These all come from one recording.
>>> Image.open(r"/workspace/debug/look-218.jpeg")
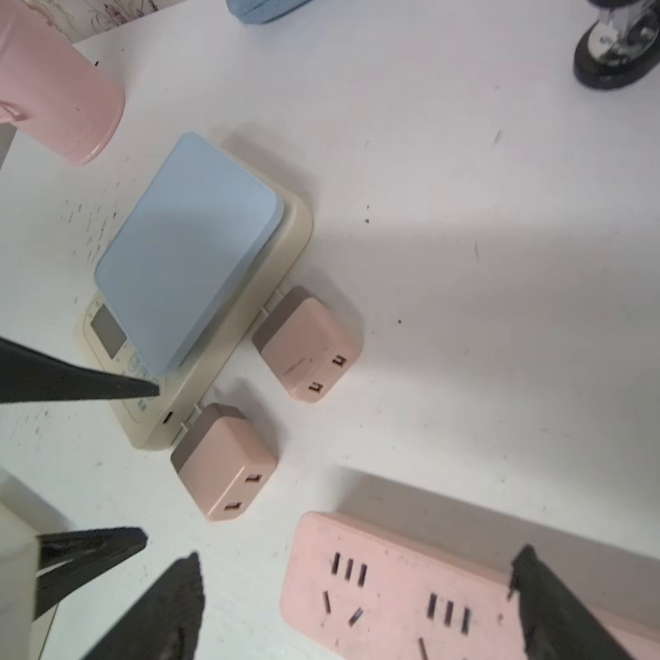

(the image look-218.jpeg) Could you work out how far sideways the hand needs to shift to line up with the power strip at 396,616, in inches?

right 0.6 inches

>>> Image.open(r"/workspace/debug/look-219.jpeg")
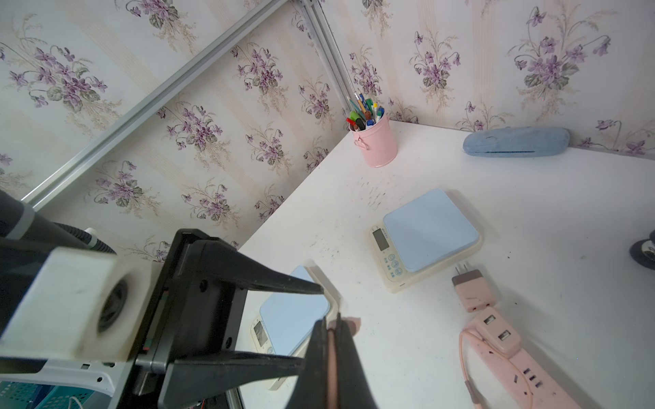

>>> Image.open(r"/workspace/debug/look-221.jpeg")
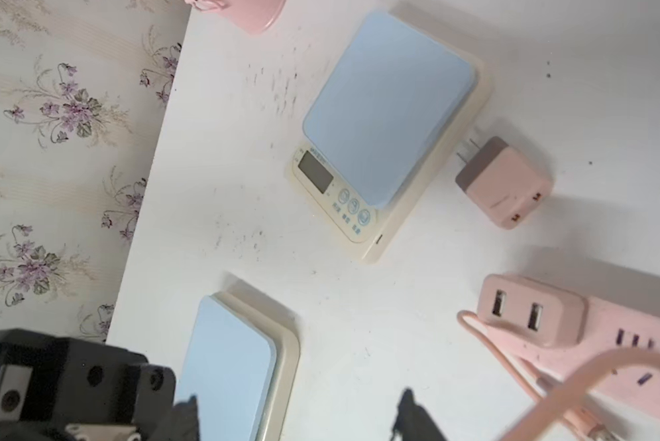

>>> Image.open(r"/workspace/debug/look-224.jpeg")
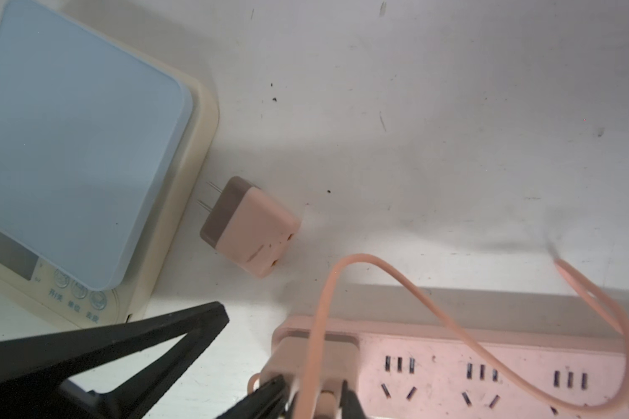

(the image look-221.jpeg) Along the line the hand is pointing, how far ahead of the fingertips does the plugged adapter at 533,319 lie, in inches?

4.2 inches

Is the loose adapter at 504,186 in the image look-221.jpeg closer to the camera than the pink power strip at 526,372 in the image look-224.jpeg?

no

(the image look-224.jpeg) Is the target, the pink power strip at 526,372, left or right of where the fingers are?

right

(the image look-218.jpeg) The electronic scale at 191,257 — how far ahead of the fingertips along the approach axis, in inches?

7.8 inches

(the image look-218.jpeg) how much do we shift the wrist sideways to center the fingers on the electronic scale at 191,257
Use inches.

left 4.0 inches

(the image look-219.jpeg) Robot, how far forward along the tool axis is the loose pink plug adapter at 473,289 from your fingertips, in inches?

7.1 inches

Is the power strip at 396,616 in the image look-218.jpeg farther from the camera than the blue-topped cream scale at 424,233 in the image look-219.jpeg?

no

